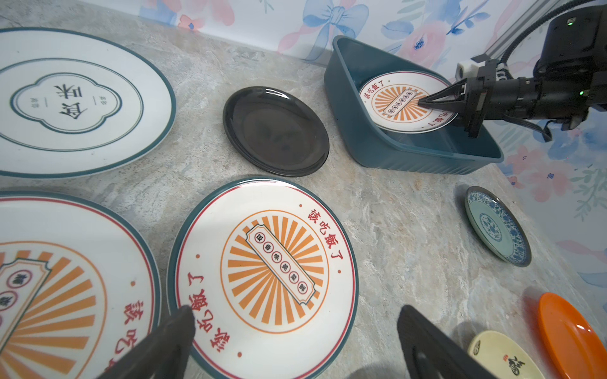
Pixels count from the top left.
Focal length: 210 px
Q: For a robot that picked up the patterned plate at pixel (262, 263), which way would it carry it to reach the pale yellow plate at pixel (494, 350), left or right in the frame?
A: right
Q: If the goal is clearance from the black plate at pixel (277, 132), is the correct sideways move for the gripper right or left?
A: right
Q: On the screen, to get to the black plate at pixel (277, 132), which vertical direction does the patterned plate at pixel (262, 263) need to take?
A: up
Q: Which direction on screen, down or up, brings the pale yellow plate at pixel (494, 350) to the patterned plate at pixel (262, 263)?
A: up
